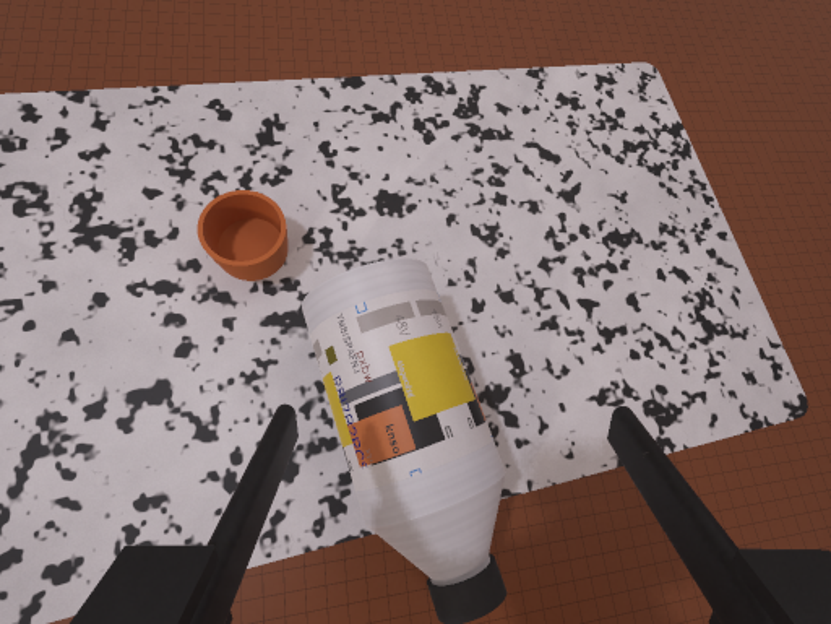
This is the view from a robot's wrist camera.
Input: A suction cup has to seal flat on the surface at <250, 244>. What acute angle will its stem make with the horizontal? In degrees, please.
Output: 90 deg
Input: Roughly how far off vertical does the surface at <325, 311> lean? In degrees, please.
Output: 43 deg
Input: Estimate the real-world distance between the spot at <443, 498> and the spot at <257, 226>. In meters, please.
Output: 0.172m
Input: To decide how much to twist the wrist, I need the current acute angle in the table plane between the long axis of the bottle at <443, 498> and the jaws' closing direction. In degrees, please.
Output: 70 deg
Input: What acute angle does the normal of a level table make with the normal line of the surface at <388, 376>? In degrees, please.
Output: 14 deg
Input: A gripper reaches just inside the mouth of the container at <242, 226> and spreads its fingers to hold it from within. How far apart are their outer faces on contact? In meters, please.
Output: 0.037m
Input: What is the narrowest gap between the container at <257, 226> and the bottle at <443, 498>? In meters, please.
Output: 0.033m
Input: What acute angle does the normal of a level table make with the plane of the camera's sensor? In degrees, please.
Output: 70 deg
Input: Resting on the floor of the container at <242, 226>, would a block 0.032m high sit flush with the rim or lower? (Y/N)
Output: N
